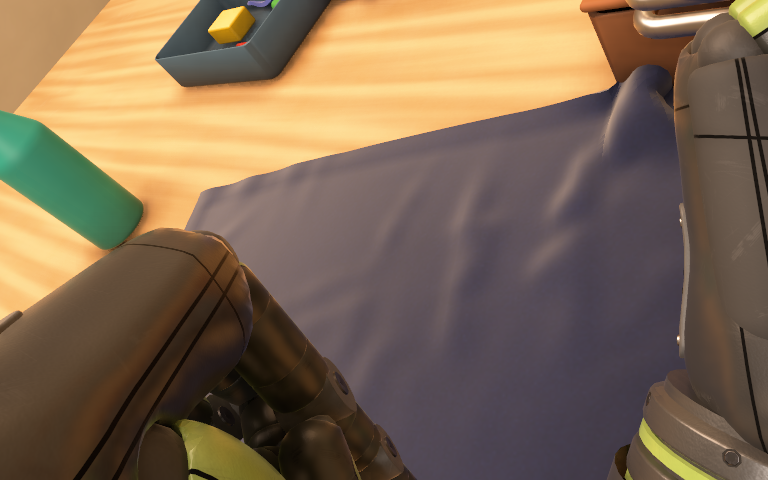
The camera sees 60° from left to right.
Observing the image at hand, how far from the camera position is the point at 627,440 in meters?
0.26

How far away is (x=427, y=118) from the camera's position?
1.521 feet

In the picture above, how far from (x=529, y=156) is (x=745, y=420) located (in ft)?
0.83

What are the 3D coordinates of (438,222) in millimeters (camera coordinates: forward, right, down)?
(391, 32, -10)

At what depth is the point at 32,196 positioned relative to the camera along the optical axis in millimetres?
557

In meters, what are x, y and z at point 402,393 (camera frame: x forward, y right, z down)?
(0.332, 0.009, 0.077)

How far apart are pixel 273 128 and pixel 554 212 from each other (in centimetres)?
31.0

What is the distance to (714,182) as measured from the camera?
0.473 feet

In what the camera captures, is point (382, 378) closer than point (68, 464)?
No

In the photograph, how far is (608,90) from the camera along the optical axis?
0.36 meters

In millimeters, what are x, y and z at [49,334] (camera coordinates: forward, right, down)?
(94, -48, 14)

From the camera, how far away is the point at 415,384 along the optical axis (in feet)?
1.09

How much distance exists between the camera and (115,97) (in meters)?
0.86

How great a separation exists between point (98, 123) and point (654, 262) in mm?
744

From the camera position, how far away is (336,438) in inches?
5.80

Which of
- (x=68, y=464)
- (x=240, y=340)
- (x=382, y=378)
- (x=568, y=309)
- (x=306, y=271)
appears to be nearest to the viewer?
(x=68, y=464)

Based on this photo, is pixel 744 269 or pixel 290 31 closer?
pixel 744 269

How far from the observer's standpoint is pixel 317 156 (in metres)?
0.51

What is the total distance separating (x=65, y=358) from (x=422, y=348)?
264 millimetres

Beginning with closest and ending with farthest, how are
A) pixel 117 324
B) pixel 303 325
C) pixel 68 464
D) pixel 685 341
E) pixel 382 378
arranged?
pixel 68 464
pixel 117 324
pixel 685 341
pixel 382 378
pixel 303 325

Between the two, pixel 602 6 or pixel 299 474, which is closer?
pixel 299 474

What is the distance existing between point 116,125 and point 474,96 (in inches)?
20.57

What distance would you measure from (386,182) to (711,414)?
30.6 centimetres
